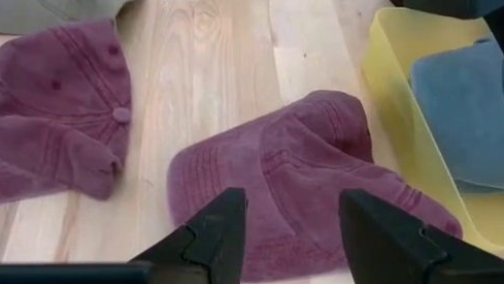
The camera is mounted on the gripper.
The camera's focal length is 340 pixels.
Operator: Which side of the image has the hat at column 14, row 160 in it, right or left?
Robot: Left
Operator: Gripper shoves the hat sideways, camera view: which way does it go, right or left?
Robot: Left
